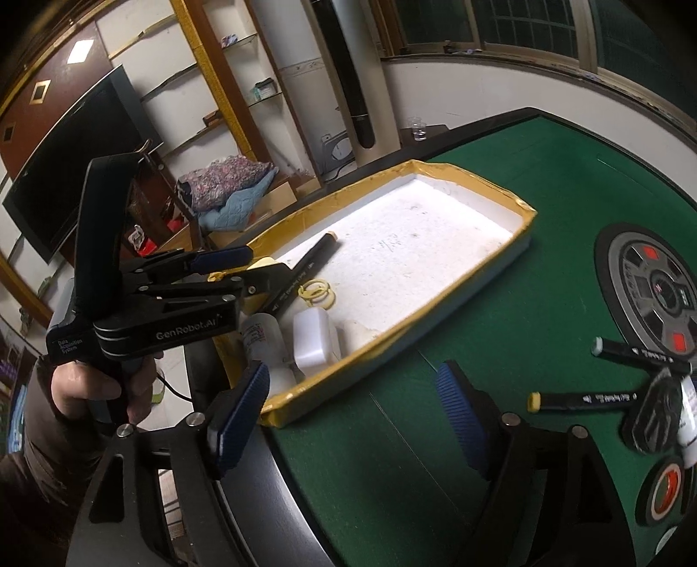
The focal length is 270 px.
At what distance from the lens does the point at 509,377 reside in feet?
0.521

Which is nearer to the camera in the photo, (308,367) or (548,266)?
(308,367)

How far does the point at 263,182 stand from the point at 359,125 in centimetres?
70.8

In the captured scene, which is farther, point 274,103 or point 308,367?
point 274,103

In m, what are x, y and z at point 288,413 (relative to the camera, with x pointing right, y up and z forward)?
(-0.040, -0.077, 0.160)

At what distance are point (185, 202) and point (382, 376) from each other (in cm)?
144.1

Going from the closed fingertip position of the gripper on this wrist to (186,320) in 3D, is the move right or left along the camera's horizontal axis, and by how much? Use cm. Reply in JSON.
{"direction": "left", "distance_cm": 9.0}

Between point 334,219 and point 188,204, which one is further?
point 188,204

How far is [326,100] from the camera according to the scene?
1488 mm

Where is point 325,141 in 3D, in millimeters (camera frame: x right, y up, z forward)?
(-174, 1109, 1699)

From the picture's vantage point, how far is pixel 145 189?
1.078 m

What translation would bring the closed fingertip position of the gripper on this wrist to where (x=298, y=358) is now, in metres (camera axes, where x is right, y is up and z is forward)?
(-0.035, -0.005, 0.043)

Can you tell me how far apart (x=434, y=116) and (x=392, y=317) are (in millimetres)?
1710

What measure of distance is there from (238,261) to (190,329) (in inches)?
3.77

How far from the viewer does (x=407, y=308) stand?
0.700 feet

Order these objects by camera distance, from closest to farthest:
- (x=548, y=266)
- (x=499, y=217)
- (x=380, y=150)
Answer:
(x=548, y=266)
(x=499, y=217)
(x=380, y=150)

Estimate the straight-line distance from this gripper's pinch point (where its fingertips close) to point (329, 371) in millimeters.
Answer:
26

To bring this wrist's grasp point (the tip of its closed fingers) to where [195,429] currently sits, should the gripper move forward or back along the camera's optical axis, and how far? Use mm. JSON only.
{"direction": "back", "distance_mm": 64}

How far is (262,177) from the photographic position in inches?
55.23

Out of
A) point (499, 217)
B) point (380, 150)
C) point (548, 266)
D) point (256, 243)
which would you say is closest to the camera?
point (548, 266)

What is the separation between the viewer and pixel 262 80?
1.216 m

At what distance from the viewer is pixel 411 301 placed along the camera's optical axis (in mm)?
216

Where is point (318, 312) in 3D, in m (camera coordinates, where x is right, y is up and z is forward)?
(-0.023, -0.012, 0.195)

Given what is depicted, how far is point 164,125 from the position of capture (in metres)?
1.077

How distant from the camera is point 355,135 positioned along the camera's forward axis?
1.533m

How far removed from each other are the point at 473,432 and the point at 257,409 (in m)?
0.077

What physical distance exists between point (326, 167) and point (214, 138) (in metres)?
0.860
